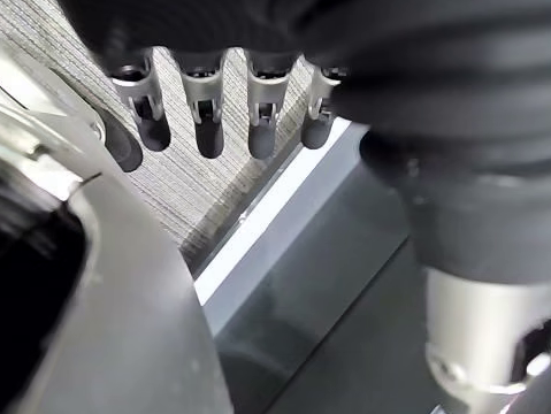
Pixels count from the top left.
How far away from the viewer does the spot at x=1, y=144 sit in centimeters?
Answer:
10.0cm
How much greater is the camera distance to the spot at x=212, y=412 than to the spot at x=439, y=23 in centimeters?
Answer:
2.7cm
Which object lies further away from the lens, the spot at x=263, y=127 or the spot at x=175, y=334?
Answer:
The spot at x=263, y=127
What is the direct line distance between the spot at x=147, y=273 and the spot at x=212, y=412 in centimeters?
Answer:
3.1cm
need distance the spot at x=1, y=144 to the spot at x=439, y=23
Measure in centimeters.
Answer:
11.2cm
